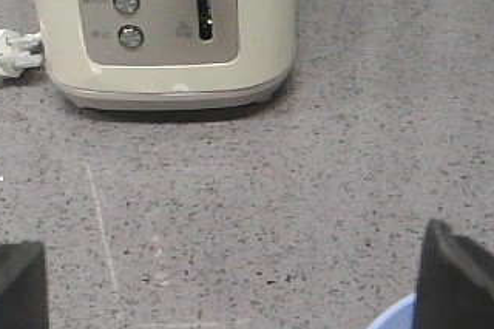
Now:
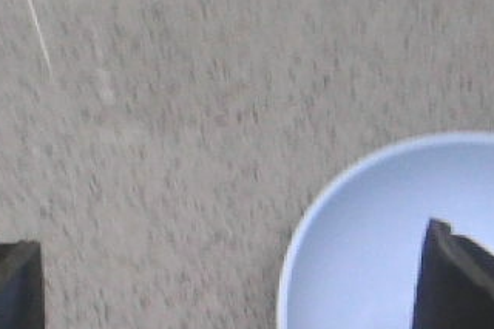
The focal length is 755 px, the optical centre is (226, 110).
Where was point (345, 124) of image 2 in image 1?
[388, 282]
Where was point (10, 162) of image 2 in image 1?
[78, 324]
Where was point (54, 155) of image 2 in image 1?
[119, 316]
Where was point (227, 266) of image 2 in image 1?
out of view
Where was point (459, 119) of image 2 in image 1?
out of view
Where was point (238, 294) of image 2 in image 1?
out of view
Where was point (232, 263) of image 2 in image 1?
out of view
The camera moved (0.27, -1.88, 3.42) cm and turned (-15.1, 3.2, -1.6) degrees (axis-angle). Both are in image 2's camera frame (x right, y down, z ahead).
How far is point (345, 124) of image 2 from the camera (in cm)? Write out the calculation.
In image 1: (388, 282)
Lens distortion: small
With the camera's turn undone = (388, 282) rotated by (15.1, -3.2, 1.6) degrees = (339, 83)
Parallax in y = 83 - 124 = -41 px
Pixels from centre = 83 - 110 = -27 px
Depth = (focal length * move down - pixels from centre * move ahead) / parallax = (755 * (-1.88) - (-27) * 3.42) / (-41) = (-1419.4 - (-92.34)) / (-41) = -1327.06 / (-41) = 32.4 cm
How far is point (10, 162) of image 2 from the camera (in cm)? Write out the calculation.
In image 1: (78, 324)
Lens distortion: small
With the camera's turn undone = (78, 324) rotated by (15.1, -3.2, 1.6) degrees = (37, 116)
Parallax in y = 116 - 162 = -46 px
Pixels from centre = 116 - 110 = 6 px
Depth = (focal length * move down - pixels from centre * move ahead) / parallax = (755 * (-1.88) - 6 * 3.42) / (-46) = (-1419.4 - 20.52) / (-46) = -1439.92 / (-46) = 31.3 cm
